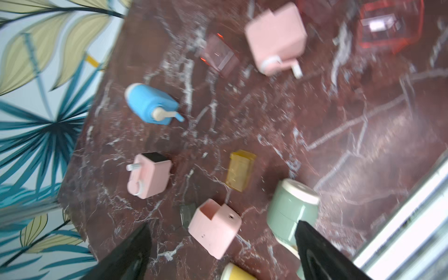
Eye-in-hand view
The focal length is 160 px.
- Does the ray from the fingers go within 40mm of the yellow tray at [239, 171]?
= No.
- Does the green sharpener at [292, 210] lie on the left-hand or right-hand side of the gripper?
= right
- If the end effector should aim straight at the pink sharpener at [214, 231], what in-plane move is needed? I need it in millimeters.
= left: 16 / down: 170
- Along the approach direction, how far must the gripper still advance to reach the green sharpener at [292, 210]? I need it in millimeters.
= 80
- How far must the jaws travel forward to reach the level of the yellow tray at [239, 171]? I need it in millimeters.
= 154
